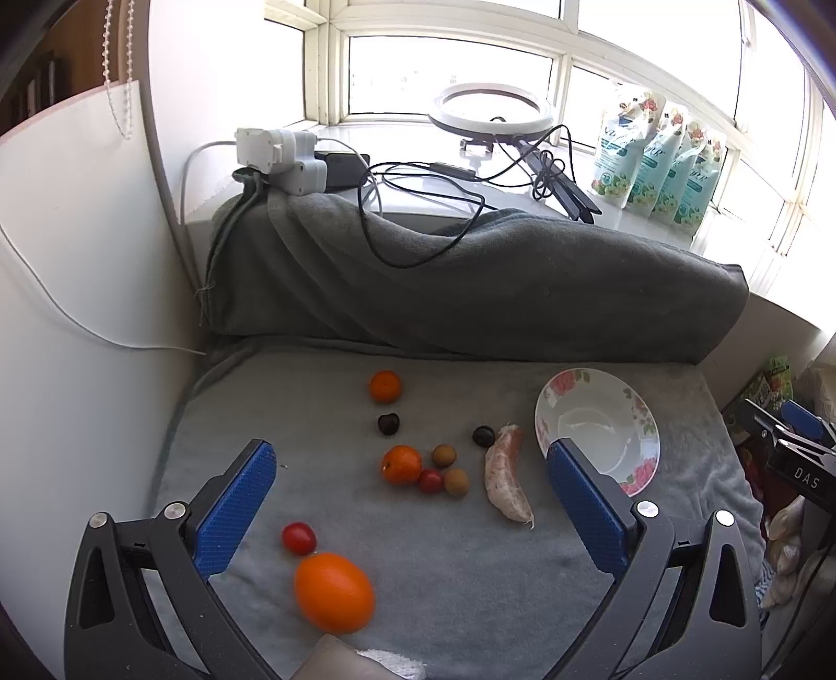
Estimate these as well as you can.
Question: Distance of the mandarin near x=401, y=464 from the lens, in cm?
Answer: around 29.2 cm

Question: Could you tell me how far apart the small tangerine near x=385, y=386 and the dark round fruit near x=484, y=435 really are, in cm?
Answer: around 12.3 cm

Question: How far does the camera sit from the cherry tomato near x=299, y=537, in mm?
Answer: around 243 mm

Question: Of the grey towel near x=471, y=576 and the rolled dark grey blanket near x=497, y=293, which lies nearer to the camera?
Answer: the grey towel

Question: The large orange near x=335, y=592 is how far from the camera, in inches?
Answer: around 7.3 in

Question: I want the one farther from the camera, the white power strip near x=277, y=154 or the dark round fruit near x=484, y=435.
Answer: the dark round fruit

